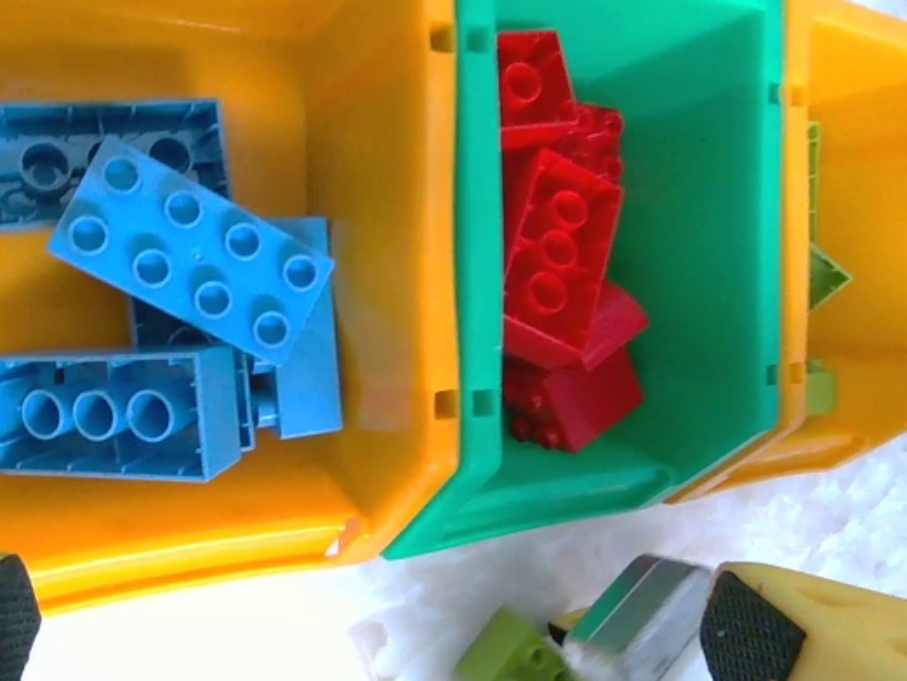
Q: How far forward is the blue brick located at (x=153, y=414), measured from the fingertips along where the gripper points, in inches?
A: Approx. 3.0 inches.
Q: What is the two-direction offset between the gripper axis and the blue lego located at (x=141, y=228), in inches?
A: Slide 2.1 inches left and 1.0 inches up.
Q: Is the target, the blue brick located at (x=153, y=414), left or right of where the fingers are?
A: Pretty sure it's left.
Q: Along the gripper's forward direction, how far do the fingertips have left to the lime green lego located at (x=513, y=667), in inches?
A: 4.3 inches ahead.
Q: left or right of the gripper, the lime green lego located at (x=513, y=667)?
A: My answer: right.
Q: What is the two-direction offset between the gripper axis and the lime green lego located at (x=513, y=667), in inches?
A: You'd move 2.2 inches right and 6.0 inches down.
